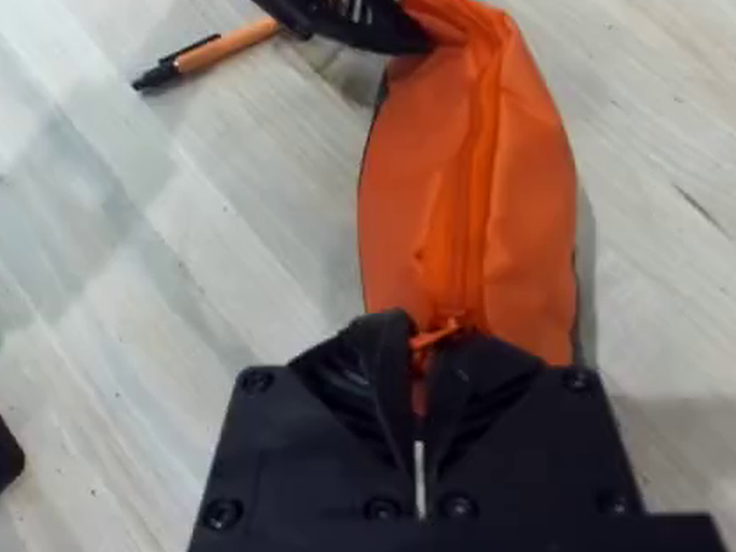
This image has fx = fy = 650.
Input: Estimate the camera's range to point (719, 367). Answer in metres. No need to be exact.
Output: I'd say 0.30 m.
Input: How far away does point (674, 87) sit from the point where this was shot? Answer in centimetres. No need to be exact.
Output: Around 33 cm.
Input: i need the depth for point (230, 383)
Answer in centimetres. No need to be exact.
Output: Depth: 38 cm.
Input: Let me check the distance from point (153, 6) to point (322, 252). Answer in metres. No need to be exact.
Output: About 0.21 m.
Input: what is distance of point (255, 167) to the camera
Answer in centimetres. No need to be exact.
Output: Point (255, 167) sits about 40 cm away.
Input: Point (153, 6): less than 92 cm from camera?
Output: yep
